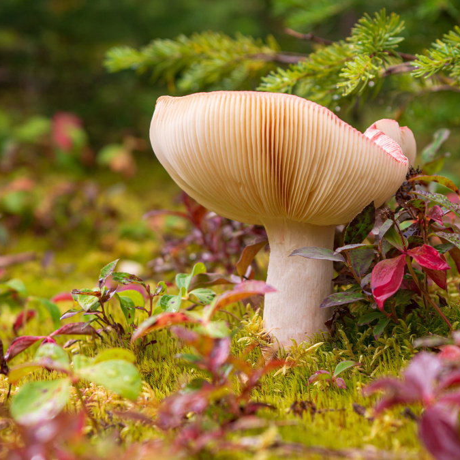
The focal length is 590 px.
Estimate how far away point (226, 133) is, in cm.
23.5
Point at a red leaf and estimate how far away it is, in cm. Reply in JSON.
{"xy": [242, 293], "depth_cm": 21.9}
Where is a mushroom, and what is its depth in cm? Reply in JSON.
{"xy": [280, 182], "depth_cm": 25.4}
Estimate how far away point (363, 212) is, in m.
0.259
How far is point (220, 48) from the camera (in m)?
0.373
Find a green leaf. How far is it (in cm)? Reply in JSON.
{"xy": [114, 377], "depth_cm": 20.8}
